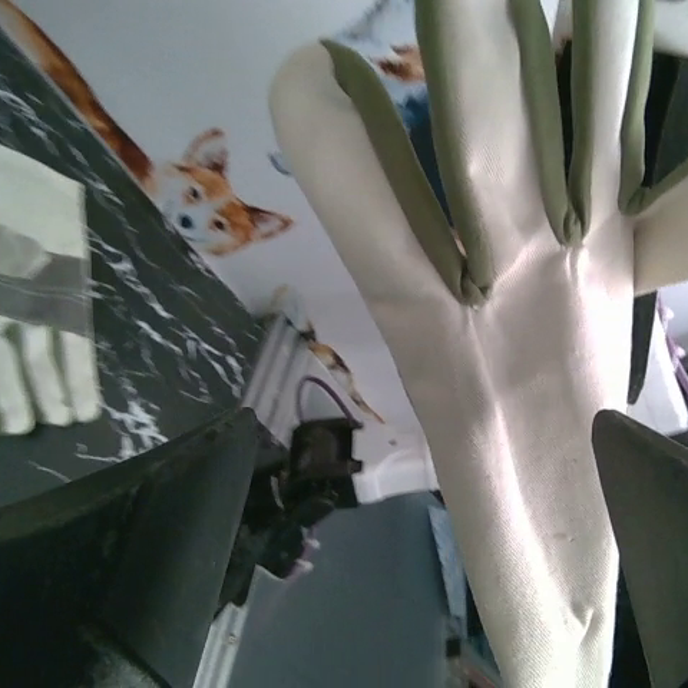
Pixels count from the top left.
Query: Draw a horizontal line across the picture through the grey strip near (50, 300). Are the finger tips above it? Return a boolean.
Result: False.
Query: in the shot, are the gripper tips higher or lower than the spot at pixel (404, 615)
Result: Higher.
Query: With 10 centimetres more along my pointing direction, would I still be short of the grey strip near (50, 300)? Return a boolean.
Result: True
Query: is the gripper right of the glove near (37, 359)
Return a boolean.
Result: True
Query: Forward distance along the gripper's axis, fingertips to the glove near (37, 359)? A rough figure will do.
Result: Approximately 19 centimetres.
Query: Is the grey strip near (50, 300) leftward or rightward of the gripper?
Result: Left.
